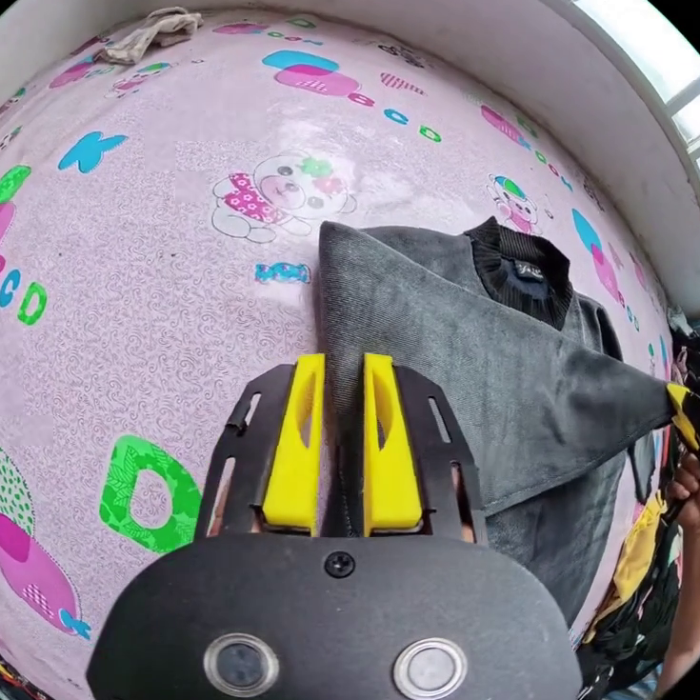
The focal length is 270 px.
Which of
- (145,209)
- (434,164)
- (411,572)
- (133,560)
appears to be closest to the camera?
(411,572)

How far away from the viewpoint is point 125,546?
0.476 feet

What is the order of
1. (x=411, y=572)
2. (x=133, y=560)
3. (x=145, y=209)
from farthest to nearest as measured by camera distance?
(x=145, y=209)
(x=133, y=560)
(x=411, y=572)

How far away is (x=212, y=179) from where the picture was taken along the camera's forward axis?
24.7cm

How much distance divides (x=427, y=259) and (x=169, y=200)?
300 millimetres

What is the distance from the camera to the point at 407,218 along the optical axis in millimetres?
307

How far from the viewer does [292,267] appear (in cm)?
24.9

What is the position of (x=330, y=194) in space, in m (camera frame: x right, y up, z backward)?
(-0.021, 0.182, -0.283)

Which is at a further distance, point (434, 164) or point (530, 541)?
point (434, 164)

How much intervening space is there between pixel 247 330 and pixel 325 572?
8.24 inches

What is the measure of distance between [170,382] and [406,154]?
0.43m

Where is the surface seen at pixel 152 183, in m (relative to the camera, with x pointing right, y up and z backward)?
(-0.229, 0.202, -0.226)

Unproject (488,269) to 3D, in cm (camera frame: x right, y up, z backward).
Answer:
(17.4, 10.2, -30.4)

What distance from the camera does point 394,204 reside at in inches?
12.13

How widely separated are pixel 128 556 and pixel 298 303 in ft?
0.98

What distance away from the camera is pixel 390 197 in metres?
0.31

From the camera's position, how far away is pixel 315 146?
11.80 inches

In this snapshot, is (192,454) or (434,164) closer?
(192,454)

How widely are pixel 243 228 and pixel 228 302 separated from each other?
0.08 meters

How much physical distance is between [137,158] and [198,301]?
9.95 inches

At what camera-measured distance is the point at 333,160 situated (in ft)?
0.98

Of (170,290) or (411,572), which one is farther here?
(170,290)

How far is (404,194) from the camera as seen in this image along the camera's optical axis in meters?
0.32
